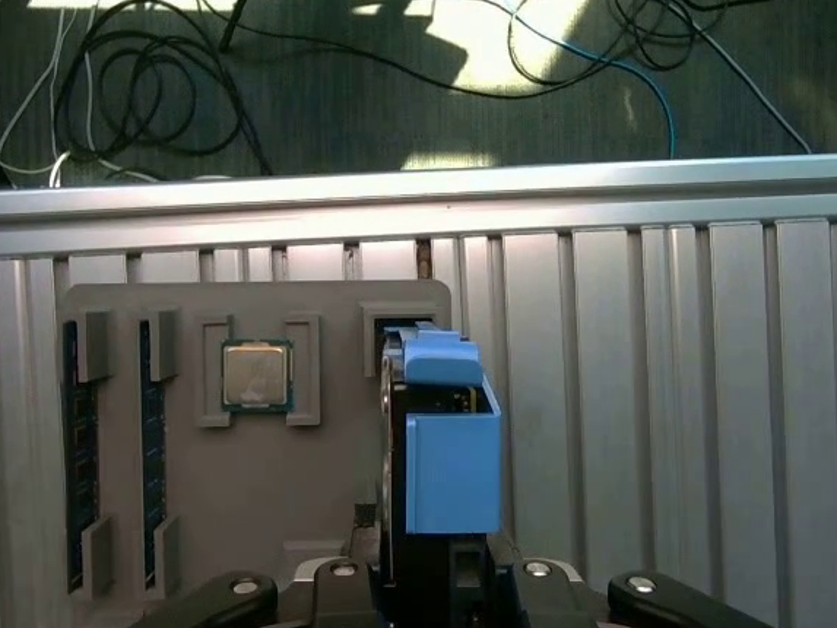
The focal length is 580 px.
Input: check: width of the processor chip < 6.4 cm? (yes/no)
Output: Yes.
Input: When you look at this photo, can you tell me which of the two, the disk or the grey parts holder, is positioned farther away from the camera that took it? Reply in plain English.
Output: It would be the grey parts holder.
Input: How far is the processor chip from me, looking through this camera? Round it. Reply in plain English.
Output: That's 30 cm.
